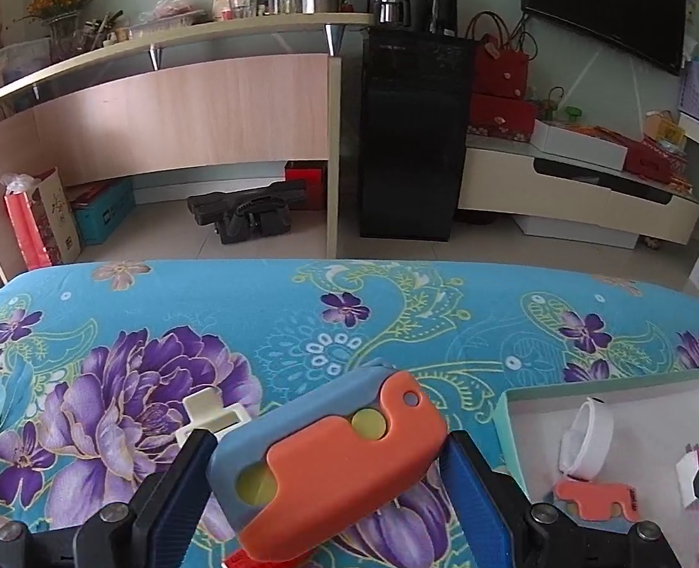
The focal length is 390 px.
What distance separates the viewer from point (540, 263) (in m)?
1.293

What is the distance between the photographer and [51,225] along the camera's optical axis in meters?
1.031

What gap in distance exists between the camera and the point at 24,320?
1.059 feet

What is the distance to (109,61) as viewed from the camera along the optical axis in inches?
46.84

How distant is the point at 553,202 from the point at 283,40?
1168mm

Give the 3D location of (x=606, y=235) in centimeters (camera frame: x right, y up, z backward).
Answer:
(111.0, 24.3, -141.7)

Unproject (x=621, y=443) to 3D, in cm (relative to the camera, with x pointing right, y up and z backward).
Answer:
(22.3, -11.9, -23.9)

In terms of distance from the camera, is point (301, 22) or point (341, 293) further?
point (301, 22)

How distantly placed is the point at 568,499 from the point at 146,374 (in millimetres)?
327

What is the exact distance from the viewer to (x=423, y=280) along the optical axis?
39.0 centimetres

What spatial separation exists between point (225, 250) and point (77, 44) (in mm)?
1073

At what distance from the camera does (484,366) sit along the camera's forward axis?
30.6 centimetres

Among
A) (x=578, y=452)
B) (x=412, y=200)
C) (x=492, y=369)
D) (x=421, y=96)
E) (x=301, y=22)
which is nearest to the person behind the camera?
(x=578, y=452)

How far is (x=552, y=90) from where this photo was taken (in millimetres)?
1359

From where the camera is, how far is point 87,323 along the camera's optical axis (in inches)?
12.87

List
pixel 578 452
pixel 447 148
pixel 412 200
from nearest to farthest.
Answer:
pixel 578 452 → pixel 447 148 → pixel 412 200

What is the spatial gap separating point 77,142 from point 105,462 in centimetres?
149.6

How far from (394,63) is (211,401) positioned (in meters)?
1.071

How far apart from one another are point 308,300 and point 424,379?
0.131 meters

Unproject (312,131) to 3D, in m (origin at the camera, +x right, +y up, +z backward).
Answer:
(-0.121, 0.539, -1.289)

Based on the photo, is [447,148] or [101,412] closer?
[101,412]

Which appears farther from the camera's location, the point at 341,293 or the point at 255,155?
the point at 255,155

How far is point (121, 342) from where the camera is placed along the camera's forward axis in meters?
0.310
